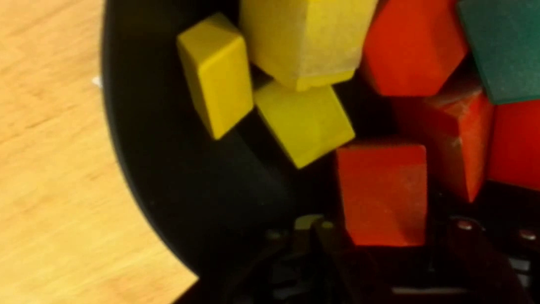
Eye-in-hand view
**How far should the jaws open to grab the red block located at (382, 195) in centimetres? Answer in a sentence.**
Edge to edge, the red block located at (382, 195) spans 3 centimetres.

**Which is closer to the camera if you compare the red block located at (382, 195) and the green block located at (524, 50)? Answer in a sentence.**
Comparing the red block located at (382, 195) and the green block located at (524, 50), the smaller distance from the camera belongs to the green block.

